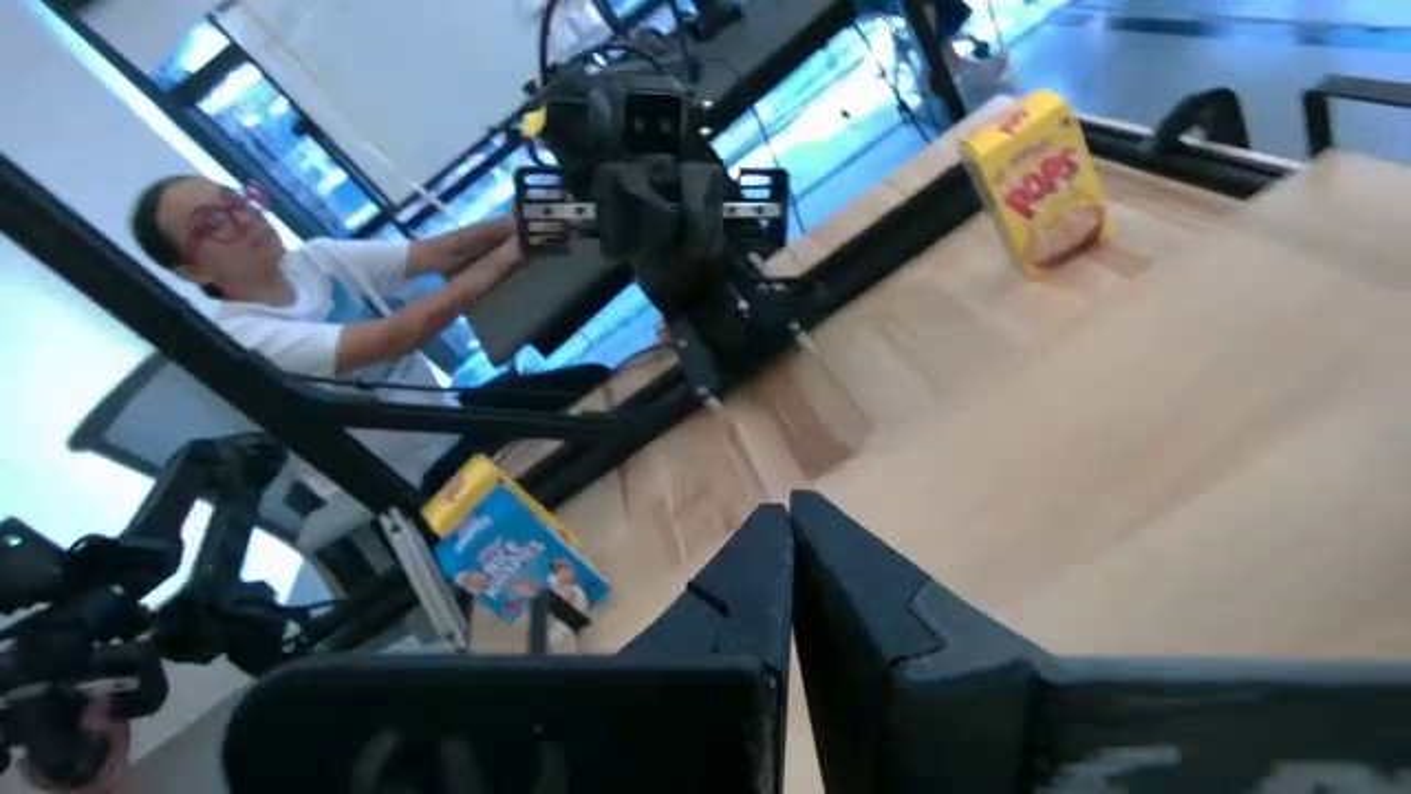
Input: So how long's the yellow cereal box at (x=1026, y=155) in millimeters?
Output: 122 mm
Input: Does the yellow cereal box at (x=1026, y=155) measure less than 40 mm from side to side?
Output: no
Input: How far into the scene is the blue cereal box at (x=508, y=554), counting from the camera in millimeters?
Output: 554 mm
